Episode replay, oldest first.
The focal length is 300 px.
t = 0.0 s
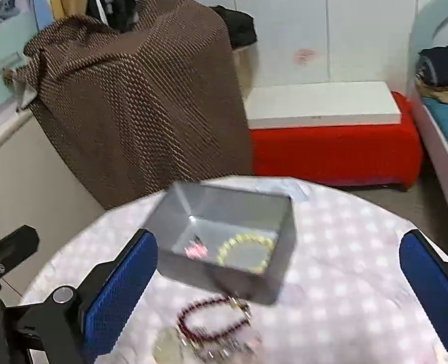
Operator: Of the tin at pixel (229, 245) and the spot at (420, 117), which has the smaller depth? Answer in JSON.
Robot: {"answer": "tin at pixel (229, 245)"}
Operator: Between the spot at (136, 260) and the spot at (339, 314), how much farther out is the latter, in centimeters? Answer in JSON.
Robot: {"answer_cm": 15.4}
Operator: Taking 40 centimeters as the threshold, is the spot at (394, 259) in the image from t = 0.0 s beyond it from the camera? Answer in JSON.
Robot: {"answer": false}
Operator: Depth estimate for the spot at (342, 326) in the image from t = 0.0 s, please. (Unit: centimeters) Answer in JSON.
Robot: {"answer_cm": 24.4}
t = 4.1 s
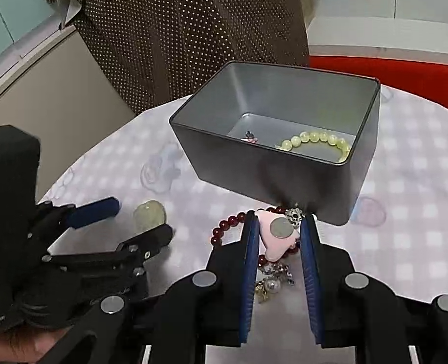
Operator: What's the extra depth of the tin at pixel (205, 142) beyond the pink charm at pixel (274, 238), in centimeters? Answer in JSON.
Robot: {"answer_cm": 9.1}
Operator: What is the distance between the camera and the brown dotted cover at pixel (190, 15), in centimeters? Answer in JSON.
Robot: {"answer_cm": 56.9}
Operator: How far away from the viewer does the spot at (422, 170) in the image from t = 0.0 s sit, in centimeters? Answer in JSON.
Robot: {"answer_cm": 118.2}
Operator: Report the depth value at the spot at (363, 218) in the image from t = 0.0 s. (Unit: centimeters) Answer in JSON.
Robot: {"answer_cm": 32.8}
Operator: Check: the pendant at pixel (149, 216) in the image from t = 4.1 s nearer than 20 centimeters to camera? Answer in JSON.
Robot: {"answer": false}
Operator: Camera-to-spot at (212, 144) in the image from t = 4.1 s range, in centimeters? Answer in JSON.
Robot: {"answer_cm": 21.6}
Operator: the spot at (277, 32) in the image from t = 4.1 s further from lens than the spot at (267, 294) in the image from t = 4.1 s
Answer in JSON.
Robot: {"answer": true}
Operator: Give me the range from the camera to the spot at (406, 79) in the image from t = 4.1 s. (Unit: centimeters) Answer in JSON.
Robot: {"answer_cm": 85.8}
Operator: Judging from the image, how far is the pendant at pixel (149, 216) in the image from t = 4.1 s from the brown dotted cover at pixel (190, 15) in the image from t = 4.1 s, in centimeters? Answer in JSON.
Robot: {"answer_cm": 48.7}
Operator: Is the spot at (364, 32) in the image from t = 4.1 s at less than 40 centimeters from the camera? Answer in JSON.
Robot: {"answer": false}
